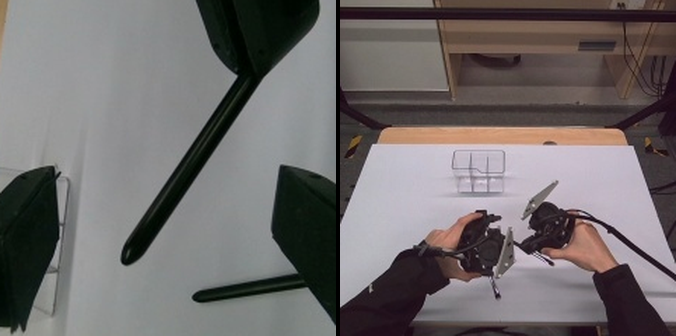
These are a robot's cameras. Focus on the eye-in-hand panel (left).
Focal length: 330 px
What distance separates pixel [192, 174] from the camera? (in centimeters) 11.1 centimeters
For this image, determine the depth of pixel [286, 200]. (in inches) 3.8 inches
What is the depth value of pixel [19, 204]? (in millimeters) 74 millimeters
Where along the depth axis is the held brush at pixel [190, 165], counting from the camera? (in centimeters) 11.1 centimeters
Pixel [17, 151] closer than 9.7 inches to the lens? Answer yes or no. no
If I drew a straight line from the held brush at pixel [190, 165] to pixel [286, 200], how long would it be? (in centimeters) 3.1 centimeters
